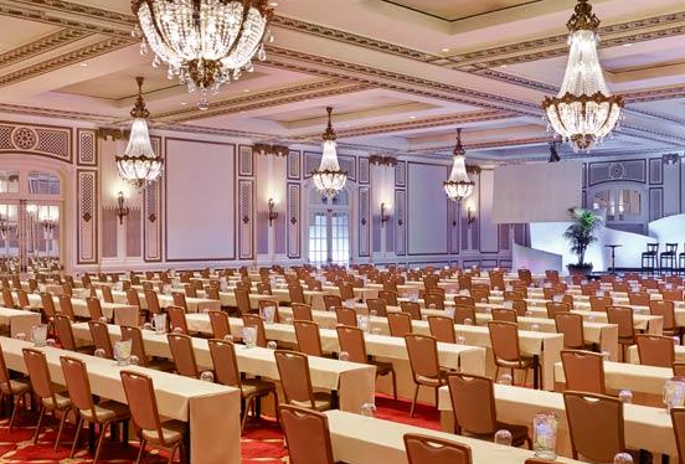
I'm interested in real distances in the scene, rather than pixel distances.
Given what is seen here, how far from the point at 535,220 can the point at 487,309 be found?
1204cm

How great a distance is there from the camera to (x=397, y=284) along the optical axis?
52.7 feet

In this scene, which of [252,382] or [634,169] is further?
[634,169]

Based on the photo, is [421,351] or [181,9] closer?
[181,9]

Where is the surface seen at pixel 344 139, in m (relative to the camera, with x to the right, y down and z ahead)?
(0.09, -2.68, 23.52)

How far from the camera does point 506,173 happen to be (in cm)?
2327

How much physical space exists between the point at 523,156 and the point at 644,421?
82.1 feet

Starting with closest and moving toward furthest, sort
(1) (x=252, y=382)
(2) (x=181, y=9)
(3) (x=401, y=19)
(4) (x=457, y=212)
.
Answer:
(2) (x=181, y=9)
(1) (x=252, y=382)
(3) (x=401, y=19)
(4) (x=457, y=212)

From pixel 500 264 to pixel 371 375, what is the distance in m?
23.3

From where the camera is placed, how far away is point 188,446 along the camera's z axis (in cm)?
550

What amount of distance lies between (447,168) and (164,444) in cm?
2328

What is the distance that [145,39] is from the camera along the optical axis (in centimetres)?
578

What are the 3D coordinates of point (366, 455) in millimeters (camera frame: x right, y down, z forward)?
(130, 1159, 4147)

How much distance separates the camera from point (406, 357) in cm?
778

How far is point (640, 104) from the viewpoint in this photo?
16.1 metres

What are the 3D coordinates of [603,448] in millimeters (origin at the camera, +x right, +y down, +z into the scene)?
(1486, 1234, 4422)

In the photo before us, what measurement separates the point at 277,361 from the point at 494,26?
6131mm

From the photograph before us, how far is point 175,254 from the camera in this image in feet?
69.1

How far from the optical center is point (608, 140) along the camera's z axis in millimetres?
22314

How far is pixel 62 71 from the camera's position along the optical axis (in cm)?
1345

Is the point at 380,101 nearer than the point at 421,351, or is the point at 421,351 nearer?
the point at 421,351

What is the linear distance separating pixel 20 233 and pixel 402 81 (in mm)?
9875

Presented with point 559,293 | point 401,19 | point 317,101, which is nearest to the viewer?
point 401,19
